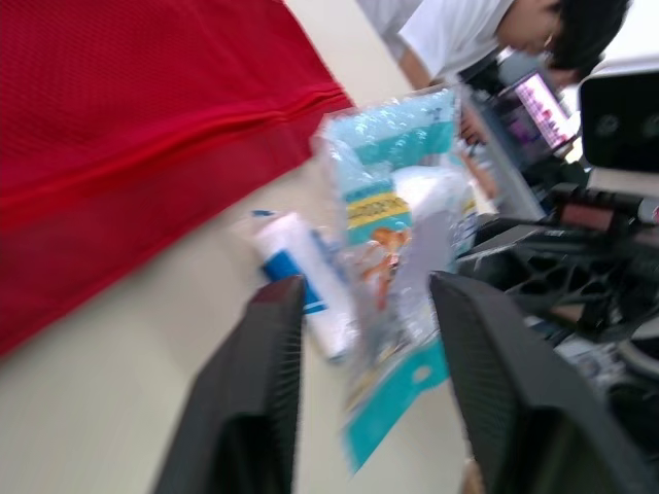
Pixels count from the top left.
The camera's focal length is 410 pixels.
Give me the range from the camera to the spot at x=257, y=188. Use centimetres. No need to be exact.

Around 25 centimetres

Give me the range from the camera to the spot at x=54, y=300. Use centimetres. No need to be exact.

Around 14 centimetres

Give me the range from the camera to the spot at x=261, y=126. Use centimetres. No need to be exact.

Around 27 centimetres

Give me the range from the camera to the spot at x=319, y=275. Use centimetres. No need to be exact.

Around 22 centimetres

Give me the range from the camera to the spot at x=88, y=303. Use centimetres. No need to be exact.

Around 15 centimetres

Give me the range from the camera to the spot at x=58, y=300. Use centimetres. No need to be exact.

Around 14 centimetres

Find out if the spot at x=386, y=175 is farther than 20 centimetres from the camera
(Y/N)

N

